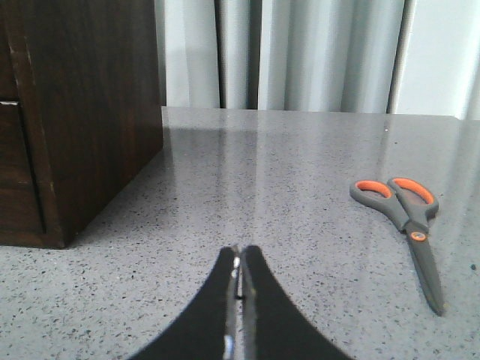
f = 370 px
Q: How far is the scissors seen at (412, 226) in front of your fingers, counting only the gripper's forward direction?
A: 17.6 cm.
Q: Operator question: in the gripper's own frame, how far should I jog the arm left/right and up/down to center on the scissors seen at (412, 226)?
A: 14.5 cm right, 8.2 cm down.
